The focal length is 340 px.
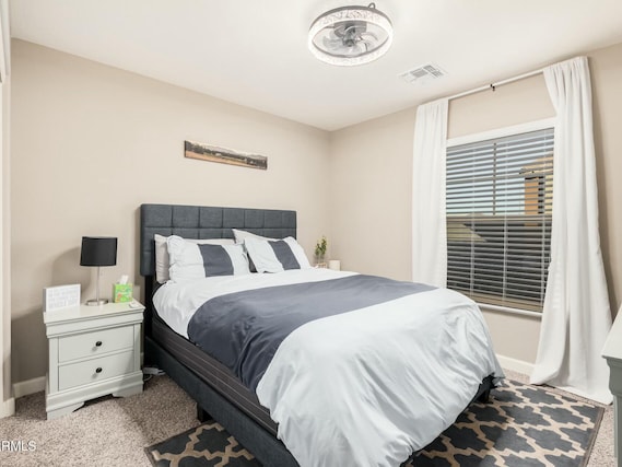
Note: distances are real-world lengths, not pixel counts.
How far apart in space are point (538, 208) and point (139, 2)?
3.41 m

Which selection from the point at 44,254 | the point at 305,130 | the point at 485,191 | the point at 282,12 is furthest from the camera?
the point at 305,130

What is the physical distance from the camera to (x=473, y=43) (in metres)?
2.52

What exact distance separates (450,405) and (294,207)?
306 cm

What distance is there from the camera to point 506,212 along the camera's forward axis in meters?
3.16

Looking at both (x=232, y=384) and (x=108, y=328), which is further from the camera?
(x=108, y=328)

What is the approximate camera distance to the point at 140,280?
3.06 meters

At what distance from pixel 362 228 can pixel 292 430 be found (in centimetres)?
322

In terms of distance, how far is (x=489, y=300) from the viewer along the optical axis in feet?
10.8

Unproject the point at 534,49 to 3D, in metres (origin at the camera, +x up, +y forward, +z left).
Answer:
(1.42, 2.62, -1.72)

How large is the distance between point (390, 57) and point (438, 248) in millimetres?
1902

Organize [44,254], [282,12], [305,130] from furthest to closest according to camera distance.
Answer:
[305,130], [44,254], [282,12]

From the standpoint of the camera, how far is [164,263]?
9.46 feet

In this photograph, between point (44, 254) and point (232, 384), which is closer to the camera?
point (232, 384)

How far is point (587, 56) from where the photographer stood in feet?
8.79

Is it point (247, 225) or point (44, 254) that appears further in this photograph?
point (247, 225)

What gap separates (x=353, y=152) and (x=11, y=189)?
11.5 ft

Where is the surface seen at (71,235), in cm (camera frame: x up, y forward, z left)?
(-2, 270, 193)

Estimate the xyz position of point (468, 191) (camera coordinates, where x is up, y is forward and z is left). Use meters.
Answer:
(0.42, 3.41, -1.59)

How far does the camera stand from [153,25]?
7.64 feet

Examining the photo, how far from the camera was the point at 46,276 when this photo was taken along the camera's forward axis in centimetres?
259

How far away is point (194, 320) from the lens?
2.16 m

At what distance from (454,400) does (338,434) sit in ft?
2.60
